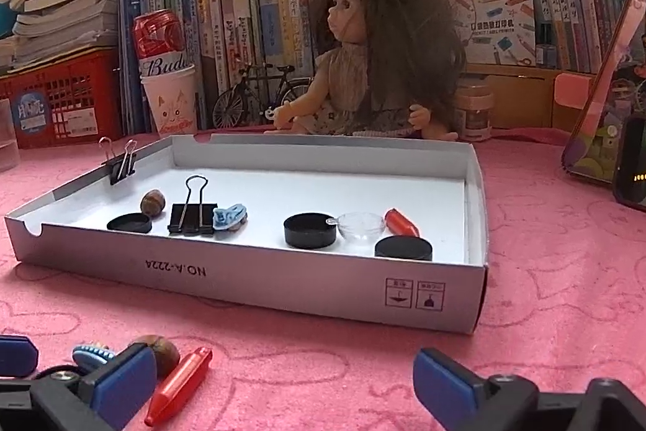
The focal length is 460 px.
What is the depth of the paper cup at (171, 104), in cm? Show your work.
Physical size: about 6.3 cm
Edges: (150, 109), (195, 99)
Size in pixels = sqrt((195 - 150)^2 + (109 - 99)^2) = 46 px
Depth = focal length * physical size / size in pixels = 460 * 6.3 / 46 = 63.0 cm
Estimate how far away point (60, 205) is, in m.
0.33
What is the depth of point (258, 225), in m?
0.32
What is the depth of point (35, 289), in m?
0.26
